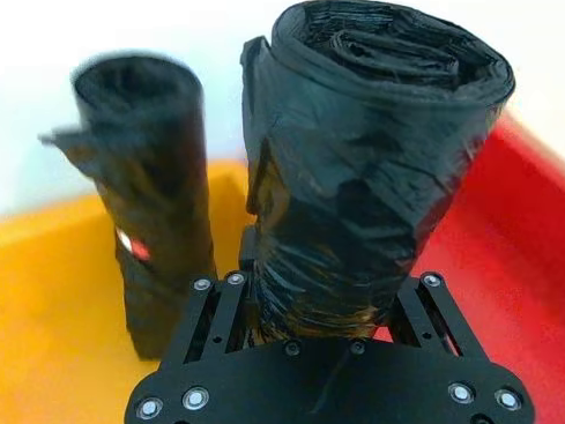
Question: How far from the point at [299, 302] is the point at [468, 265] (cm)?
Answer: 23.7 cm

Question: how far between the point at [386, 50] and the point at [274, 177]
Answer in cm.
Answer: 4.3 cm

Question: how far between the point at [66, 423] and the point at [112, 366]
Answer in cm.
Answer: 3.4 cm

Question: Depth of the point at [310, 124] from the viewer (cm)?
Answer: 8.8 cm

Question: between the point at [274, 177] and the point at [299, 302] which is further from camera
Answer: The point at [299, 302]

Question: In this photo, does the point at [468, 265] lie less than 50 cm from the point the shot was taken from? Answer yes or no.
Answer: Yes

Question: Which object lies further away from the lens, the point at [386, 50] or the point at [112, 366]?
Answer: The point at [112, 366]

